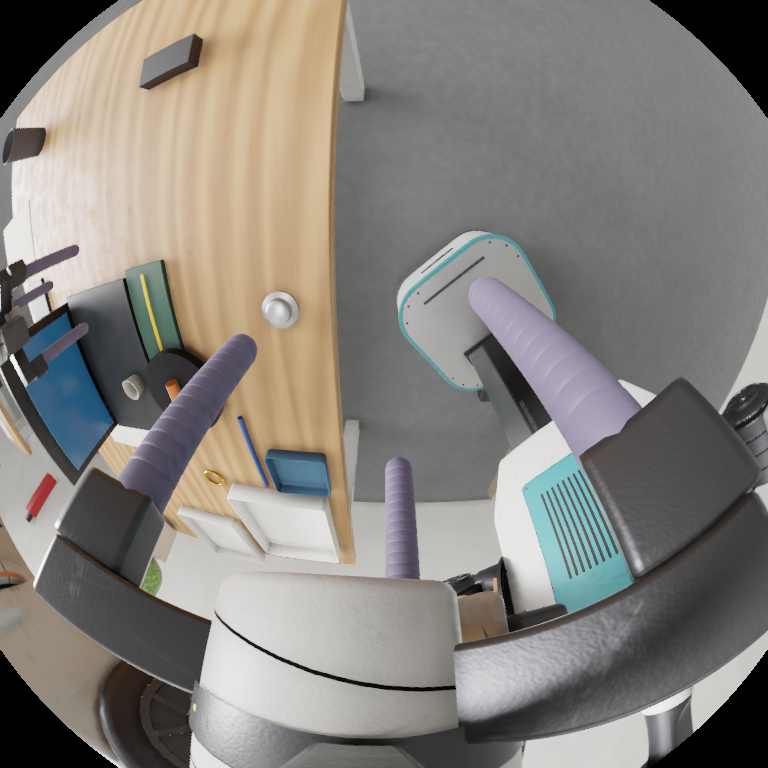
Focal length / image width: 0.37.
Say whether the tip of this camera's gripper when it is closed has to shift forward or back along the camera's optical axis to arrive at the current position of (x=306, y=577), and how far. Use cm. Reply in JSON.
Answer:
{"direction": "back", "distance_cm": 10.6}

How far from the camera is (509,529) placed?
0.32 metres

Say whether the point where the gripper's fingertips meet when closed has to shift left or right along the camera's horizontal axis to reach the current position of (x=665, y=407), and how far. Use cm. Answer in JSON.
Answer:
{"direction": "right", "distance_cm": 5.0}

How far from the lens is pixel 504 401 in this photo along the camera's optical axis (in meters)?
0.70

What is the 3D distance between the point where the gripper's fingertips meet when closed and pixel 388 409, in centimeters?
132.2

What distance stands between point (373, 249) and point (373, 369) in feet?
1.80

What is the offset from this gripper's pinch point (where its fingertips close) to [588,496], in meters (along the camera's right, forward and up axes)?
(0.239, 0.103, -0.133)

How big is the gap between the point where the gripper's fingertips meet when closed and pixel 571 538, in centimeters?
29.0

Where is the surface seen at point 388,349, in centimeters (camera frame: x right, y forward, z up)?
(2.0, 125.6, 15.5)

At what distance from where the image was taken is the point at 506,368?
0.77 m

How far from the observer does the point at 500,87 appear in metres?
0.57

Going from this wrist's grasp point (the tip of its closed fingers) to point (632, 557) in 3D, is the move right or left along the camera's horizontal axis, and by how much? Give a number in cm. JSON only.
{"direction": "right", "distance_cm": 3.8}

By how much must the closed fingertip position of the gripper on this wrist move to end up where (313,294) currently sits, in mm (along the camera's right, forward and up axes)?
(-92, 225, 119)

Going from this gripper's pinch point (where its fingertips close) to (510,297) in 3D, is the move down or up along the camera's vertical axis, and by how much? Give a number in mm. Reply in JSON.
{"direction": "up", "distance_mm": 24}

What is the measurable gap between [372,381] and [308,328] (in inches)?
37.95

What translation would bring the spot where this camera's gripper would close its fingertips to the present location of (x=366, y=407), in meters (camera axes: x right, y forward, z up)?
(-0.085, 1.307, -0.126)

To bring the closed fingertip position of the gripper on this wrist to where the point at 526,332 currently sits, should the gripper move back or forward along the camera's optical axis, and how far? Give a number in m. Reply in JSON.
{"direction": "back", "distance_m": 0.076}

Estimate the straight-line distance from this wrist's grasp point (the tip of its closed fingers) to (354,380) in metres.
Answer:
1.22

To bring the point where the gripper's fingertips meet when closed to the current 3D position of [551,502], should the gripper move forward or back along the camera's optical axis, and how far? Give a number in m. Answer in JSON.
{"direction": "forward", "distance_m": 0.138}

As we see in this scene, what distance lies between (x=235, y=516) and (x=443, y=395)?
1.08 m
